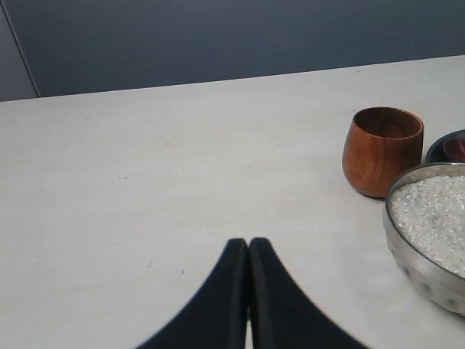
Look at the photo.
measured fingertip distance to the spoon at pixel 463,151 (mm) = 404
up/down move to align with the bowl at pixel 460,295 (tool frame) (mm; use signs: + is down) = 89
side shift to align with the bowl at pixel 460,295 (mm; count right as positive) = 136
